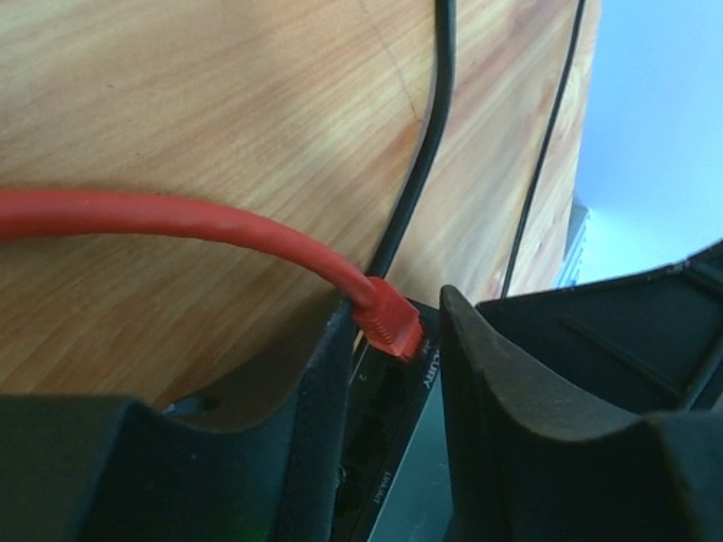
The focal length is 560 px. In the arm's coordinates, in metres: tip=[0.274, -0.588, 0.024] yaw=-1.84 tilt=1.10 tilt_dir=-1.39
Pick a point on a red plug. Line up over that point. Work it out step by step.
Red plug: at (392, 326)
Where the gripper would land: (392, 299)
Offset right in the picture ~ -0.003 m
Offset up in the picture ~ -0.006 m
Picture right, in the arm's axes = (cos(yaw), sin(yaw)) = (cos(-1.84), sin(-1.84)) = (-0.266, -0.964)
Picture up, in the arm's axes = (-sin(yaw), cos(yaw)) = (0.964, -0.266)
Move = offset right * picture right + offset up * picture up = -0.003 * (-0.266, -0.964) + (-0.006) * (0.964, -0.266) = (-0.005, 0.004) m
New position = tip + move = (0.274, -0.588) + (-0.005, 0.004) = (0.269, -0.584) m
Distance to move = sqrt((-0.005)**2 + 0.004**2) = 0.006 m
Already lined up (within 0.02 m)? 0.006 < 0.02, so yes
